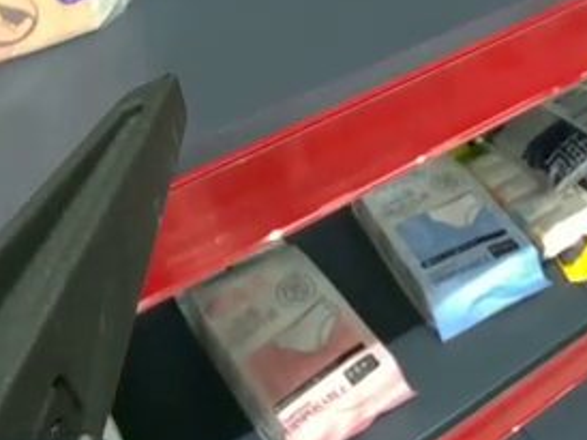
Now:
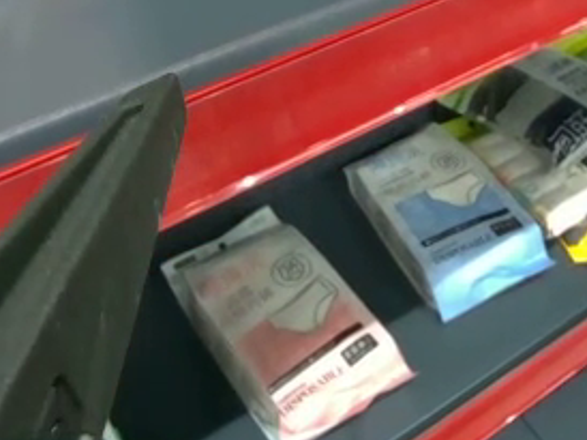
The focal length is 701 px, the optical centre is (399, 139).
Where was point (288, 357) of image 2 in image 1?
[293, 377]
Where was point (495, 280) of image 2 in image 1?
[493, 300]
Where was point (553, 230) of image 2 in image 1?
[549, 251]
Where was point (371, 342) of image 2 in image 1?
[373, 362]
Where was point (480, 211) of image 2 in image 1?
[479, 232]
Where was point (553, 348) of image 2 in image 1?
[549, 366]
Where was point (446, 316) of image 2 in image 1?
[445, 336]
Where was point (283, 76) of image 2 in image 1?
[293, 146]
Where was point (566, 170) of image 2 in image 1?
[562, 192]
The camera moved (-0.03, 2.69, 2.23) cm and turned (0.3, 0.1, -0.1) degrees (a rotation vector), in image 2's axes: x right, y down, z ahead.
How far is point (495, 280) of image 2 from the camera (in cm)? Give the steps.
Match in image 1: (493, 300)
Lens distortion: small
With the camera's turn undone = (493, 300) rotated by (-0.3, -0.1, 0.1) degrees = (492, 304)
Disparity in y = 304 − 280 = 24 px
Pixels from centre = 304 − 139 = 165 px
Depth = (focal length × move down − pixels from centre × move ahead) / disparity = (701 × 2.69 − 165 × 2.23) / 24 = (1885.69 − 367.95) / 24 = 1517.74 / 24 = 63.2 cm
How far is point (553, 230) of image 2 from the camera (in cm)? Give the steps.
Match in image 1: (549, 251)
Lens distortion: small
With the camera's turn undone = (549, 251) rotated by (-0.3, -0.1, 0.1) degrees = (548, 255)
Disparity in y = 255 − 230 = 25 px
Pixels from centre = 255 − 139 = 116 px
Depth = (focal length × move down − pixels from centre × move ahead) / disparity = (701 × 2.69 − 116 × 2.23) / 25 = (1885.69 − 258.68) / 25 = 1627.01 / 25 = 65.1 cm
